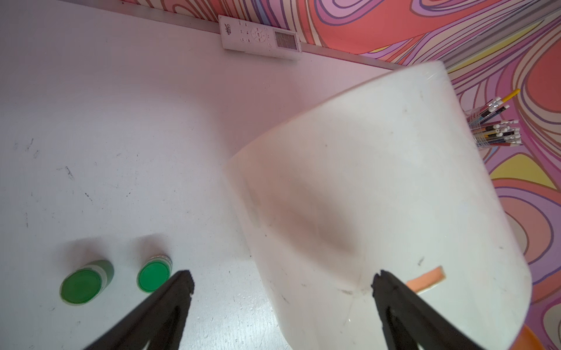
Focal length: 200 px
Distance from the jaw tips to the white remote along the approach axis (inches)?
Answer:
13.8 inches
Looking through the wrist camera, do I go up or down to face the white remote head-on?
Answer:
up
The white remote - right of the hand or not?
Answer:
no
